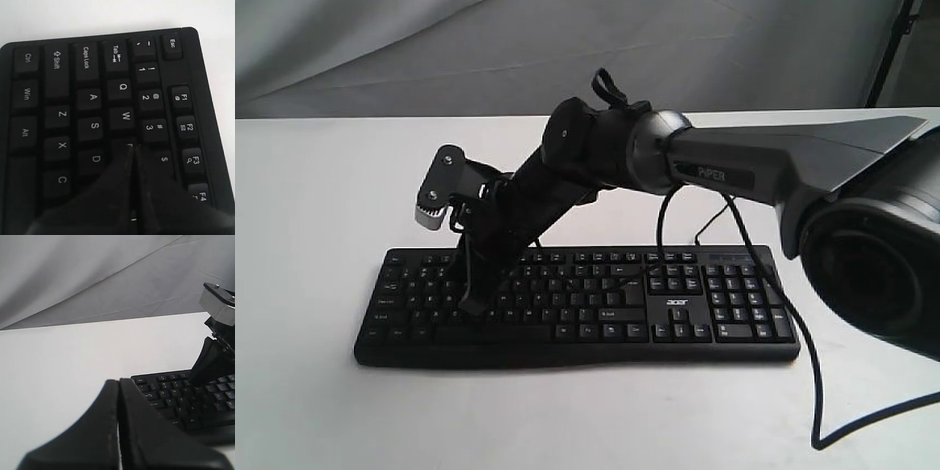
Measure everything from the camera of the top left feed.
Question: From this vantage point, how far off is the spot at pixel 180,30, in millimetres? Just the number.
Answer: 161

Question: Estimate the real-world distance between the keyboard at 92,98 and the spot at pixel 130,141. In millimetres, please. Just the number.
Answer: 35

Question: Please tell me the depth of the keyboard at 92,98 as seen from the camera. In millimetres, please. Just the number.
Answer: 148

